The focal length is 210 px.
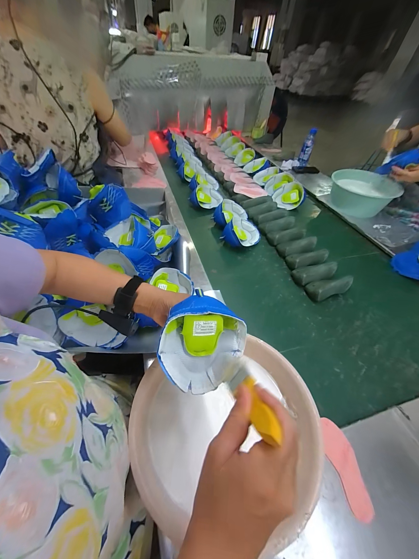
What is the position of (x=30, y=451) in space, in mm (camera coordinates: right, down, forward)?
(-141, 135, 156)

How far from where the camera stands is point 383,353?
2.044 feet

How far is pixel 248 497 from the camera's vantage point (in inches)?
5.78

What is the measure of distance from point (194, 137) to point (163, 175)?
2.450 ft

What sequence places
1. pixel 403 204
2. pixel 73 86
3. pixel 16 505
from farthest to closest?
pixel 403 204
pixel 73 86
pixel 16 505

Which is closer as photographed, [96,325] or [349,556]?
[349,556]

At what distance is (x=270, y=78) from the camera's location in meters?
1.757

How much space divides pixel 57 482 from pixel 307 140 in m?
1.871

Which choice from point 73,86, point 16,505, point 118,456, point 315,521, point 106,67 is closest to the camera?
point 16,505

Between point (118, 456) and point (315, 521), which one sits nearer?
point (118, 456)

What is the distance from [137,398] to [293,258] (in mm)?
728

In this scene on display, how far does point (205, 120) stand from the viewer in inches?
73.73

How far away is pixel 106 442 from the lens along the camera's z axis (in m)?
0.237

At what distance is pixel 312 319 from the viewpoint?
68.2cm

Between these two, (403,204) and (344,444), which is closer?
(344,444)

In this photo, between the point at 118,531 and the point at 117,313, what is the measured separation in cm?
27.3

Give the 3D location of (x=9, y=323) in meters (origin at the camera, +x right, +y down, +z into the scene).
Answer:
(-0.215, 0.048, 0.215)

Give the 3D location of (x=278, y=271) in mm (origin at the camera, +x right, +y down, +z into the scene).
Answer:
(266, -28, 828)

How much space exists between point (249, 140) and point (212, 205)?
51.44 inches

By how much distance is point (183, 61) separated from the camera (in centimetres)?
156.3

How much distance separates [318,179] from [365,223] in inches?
21.64

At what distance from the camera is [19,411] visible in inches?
6.55

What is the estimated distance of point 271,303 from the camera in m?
0.691
